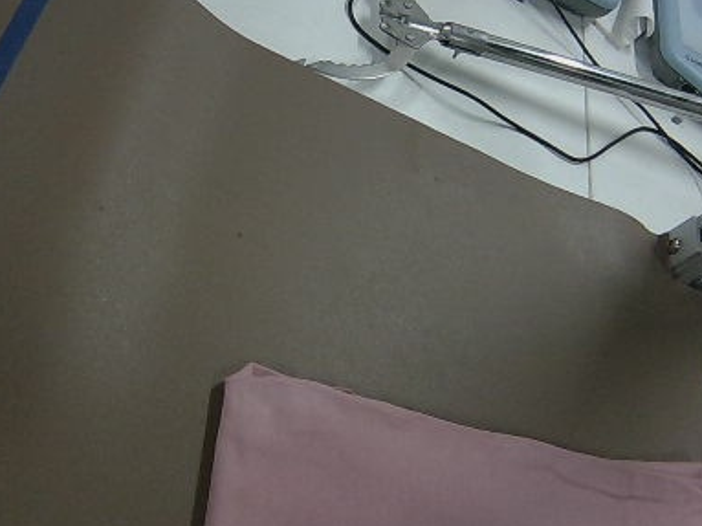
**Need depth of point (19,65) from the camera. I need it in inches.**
It's 14.0in away.

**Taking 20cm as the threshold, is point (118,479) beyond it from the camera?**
Yes

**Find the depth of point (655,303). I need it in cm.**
Estimated at 48.4cm.

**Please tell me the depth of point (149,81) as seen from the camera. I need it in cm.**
Close to 38.5cm.

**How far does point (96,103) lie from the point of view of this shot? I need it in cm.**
Depth: 36.6cm.

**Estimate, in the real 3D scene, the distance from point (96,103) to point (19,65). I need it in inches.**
My estimate is 1.4in.

